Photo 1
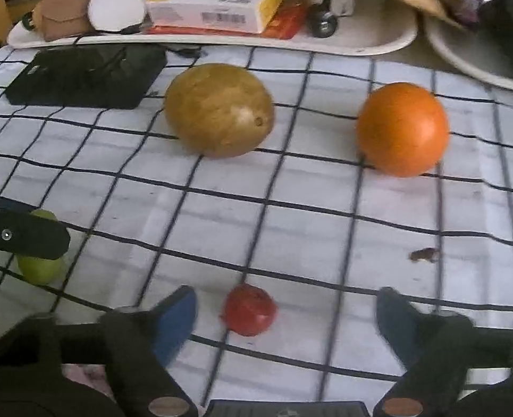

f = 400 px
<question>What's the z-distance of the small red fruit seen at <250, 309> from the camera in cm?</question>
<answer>Roughly 16.5cm.</answer>
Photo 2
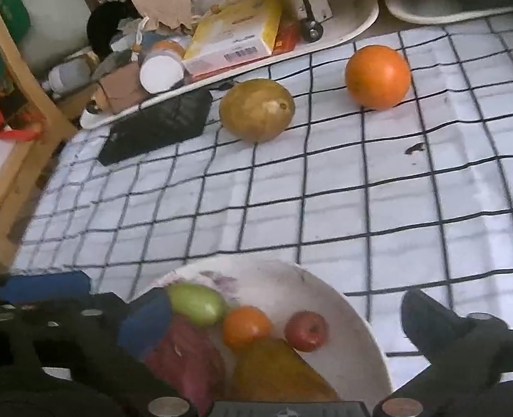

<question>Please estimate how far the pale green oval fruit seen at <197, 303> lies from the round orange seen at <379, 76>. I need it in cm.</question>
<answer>Roughly 20.3cm.</answer>
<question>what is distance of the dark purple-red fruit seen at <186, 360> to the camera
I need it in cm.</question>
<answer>Roughly 18.3cm.</answer>
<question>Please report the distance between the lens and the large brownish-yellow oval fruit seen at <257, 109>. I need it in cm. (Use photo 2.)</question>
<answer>Roughly 30.9cm.</answer>
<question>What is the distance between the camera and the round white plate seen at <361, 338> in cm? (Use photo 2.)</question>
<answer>Roughly 17.9cm.</answer>
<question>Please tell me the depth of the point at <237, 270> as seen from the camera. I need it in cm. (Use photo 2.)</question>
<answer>Roughly 24.0cm.</answer>
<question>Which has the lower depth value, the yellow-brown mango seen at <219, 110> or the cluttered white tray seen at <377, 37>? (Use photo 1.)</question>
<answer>The yellow-brown mango.</answer>
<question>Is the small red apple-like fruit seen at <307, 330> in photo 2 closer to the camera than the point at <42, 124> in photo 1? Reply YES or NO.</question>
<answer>YES.</answer>
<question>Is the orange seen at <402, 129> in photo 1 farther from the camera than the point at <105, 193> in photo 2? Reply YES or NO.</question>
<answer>NO.</answer>
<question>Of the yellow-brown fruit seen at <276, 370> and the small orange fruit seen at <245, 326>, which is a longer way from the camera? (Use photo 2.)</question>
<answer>The small orange fruit.</answer>
